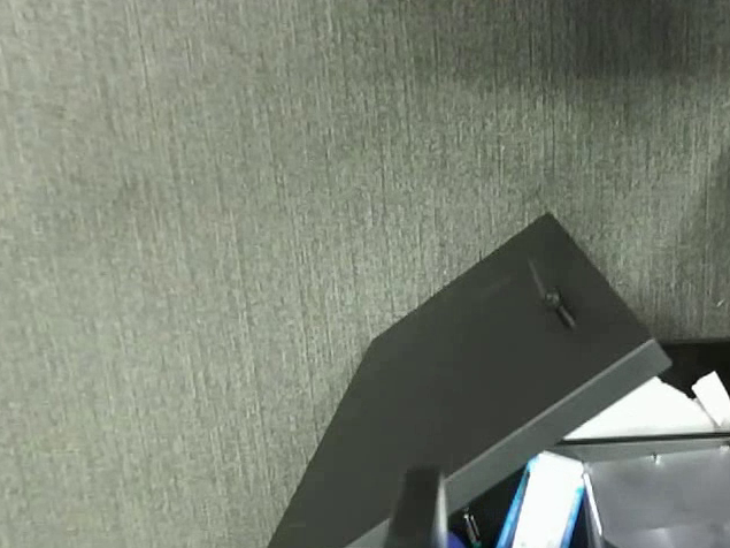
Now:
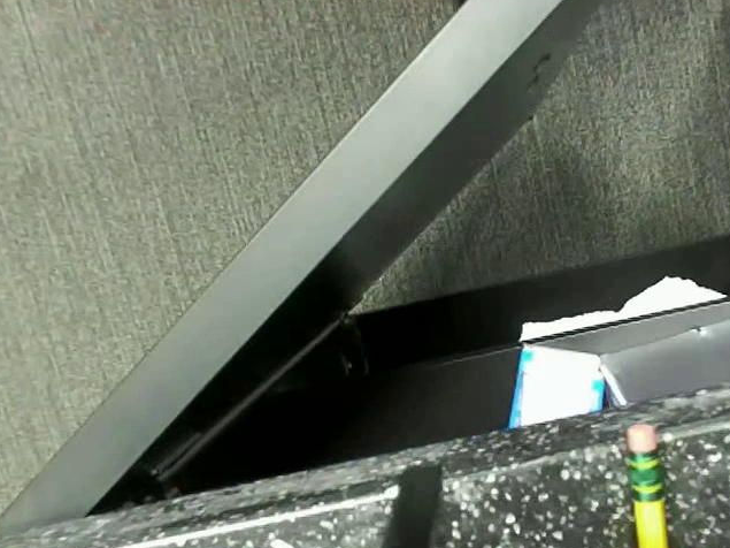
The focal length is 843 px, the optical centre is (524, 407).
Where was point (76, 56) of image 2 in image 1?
[183, 99]
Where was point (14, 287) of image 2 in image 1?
[98, 276]
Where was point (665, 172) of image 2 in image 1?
[652, 272]
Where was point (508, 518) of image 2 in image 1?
out of view
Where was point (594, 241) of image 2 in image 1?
hidden
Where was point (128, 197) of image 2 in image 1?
[207, 219]
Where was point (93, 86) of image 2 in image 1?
[194, 125]
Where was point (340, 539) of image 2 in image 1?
out of view
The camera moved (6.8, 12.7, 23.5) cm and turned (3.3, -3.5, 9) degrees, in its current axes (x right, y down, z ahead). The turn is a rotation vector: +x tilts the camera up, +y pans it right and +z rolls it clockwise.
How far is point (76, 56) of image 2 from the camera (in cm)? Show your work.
Same point in image 1: (183, 99)
Lens distortion: small
Corrected for the turn = (183, 99) rotated by (-3.3, 3.5, -9) degrees = (208, 210)
Shift in y = 210 - 56 = 154 px
Pixels from centre = 210 - 407 = -197 px
Depth = (focal length * move down - pixels from centre * move ahead) / shift = (843 * 12.7 - (-197) * 23.5) / 154 = (10706.1 - (-4629.5)) / 154 = 15335.6 / 154 = 99.6 cm
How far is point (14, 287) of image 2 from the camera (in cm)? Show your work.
Same point in image 1: (98, 276)
Lens distortion: small
Corrected for the turn = (98, 276) rotated by (-3.3, 3.5, -9) degrees = (152, 390)
Shift in x = 152 - 14 = 138 px
Pixels from centre = 152 - 524 = -372 px
Depth = (focal length * move right - pixels from centre * move ahead) / shift = (843 * 6.8 - (-372) * 23.5) / 138 = (5732.4 - (-8742)) / 138 = 14474.4 / 138 = 104.9 cm
